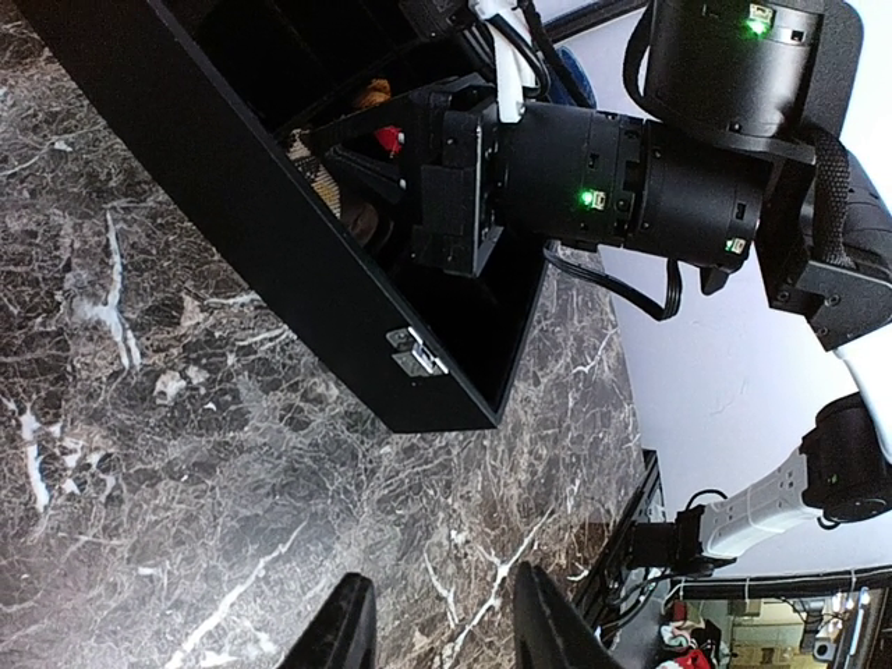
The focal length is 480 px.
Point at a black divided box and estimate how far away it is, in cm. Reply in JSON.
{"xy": [202, 84], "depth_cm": 14.5}
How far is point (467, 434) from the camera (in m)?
0.35
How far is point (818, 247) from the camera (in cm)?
12.8
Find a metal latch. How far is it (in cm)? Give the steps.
Pixel: (413, 356)
Endpoints: (393, 332), (431, 375)
Size in the image = √((431 − 393)² + (375 − 332)²) = 57 px
Real size ≈ 2.5 cm
Distance = focal length × real size ÷ size in the image = 480 × 2.5 ÷ 57 = 21.1 cm
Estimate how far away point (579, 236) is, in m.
0.18
